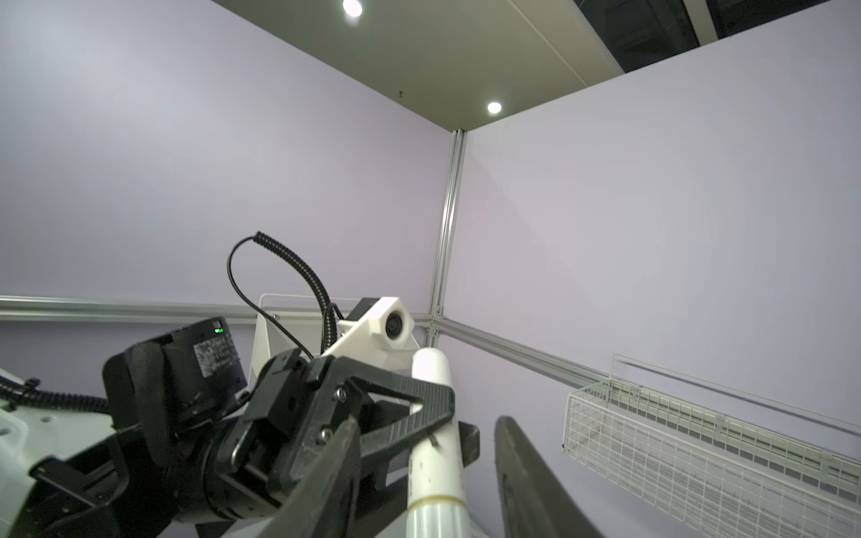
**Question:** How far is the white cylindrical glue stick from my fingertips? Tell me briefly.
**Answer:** The white cylindrical glue stick lies roughly 1.7 in from the fingertips.

